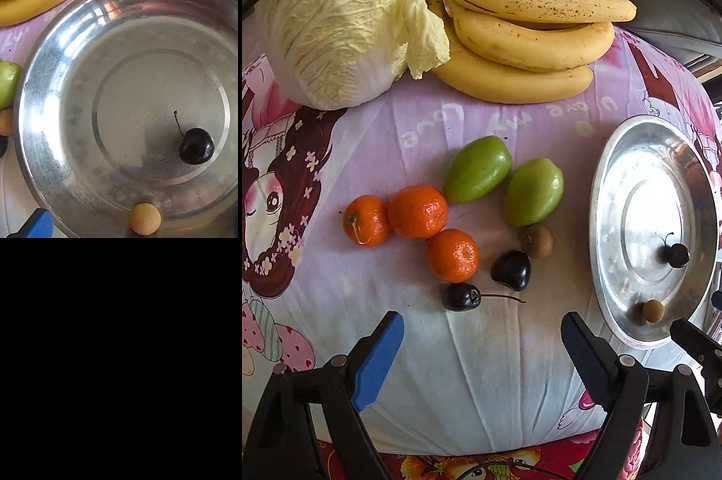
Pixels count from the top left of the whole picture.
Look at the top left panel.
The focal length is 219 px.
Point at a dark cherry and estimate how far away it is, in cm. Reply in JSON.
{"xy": [196, 145], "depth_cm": 15.4}
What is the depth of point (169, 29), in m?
0.18
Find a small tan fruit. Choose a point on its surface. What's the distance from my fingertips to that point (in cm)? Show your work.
Where the fingertips would meet: pixel (143, 205), depth ≈ 12.9 cm
Small tan fruit: pixel (145, 218), depth ≈ 16.6 cm
Ahead = object depth − fingertip depth = 16.6 − 12.9 = 3.7 cm
Right of the fingertips ≈ 0.2 cm
Down from the fingertips ≈ 2.1 cm
Total distance = √(ahead² + right² + down²) = √(3.7² + 0.2² + 2.1²) = 4.3 cm
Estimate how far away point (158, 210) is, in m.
0.18
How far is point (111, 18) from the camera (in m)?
0.18
